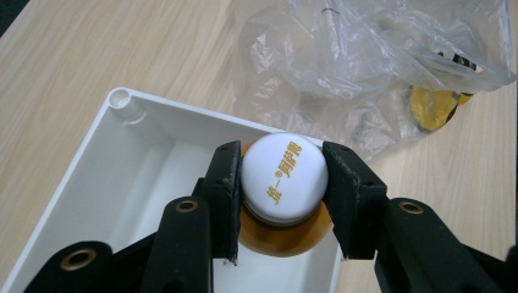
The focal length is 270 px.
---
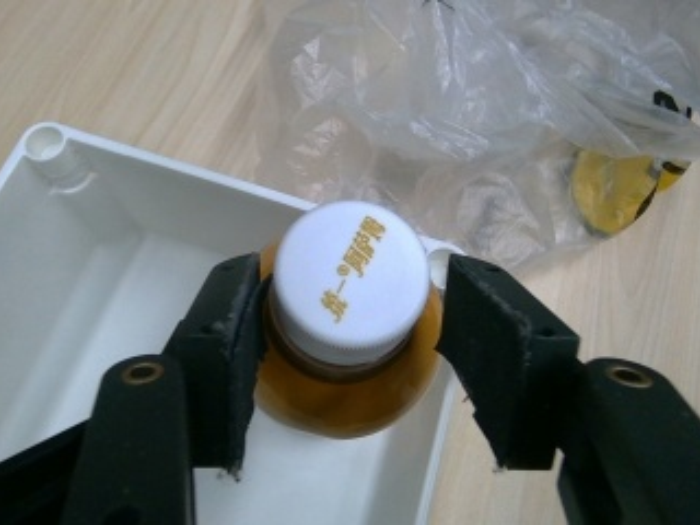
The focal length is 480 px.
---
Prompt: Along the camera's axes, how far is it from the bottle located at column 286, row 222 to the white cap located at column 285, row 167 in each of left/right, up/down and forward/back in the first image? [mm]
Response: left by 1, then up by 19, then back by 1

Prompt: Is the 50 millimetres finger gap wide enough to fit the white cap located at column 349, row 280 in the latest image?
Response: Yep.

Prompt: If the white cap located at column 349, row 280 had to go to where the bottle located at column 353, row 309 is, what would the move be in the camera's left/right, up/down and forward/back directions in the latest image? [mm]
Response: right by 1, then down by 5, then back by 2

